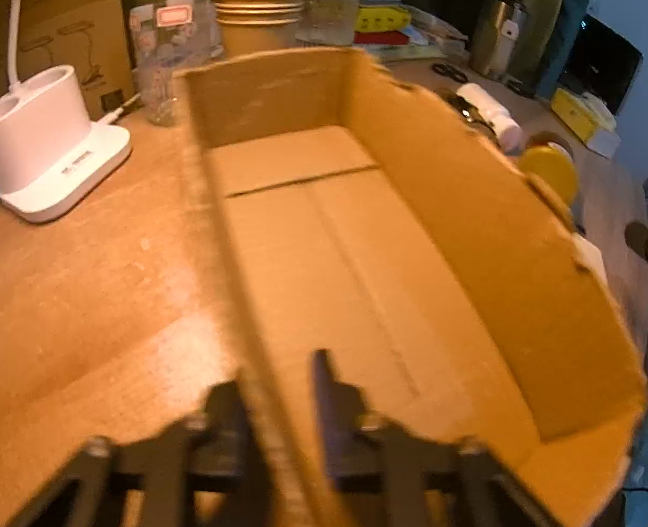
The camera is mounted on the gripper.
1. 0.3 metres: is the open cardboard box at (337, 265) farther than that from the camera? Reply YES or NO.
NO.
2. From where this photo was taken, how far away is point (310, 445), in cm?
11.2 centimetres.
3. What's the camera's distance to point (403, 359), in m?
0.142 metres.
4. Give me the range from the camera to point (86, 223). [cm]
16.0 centimetres.
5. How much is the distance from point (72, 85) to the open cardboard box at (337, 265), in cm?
22.7 centimetres.
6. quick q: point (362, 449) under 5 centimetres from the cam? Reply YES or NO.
NO.
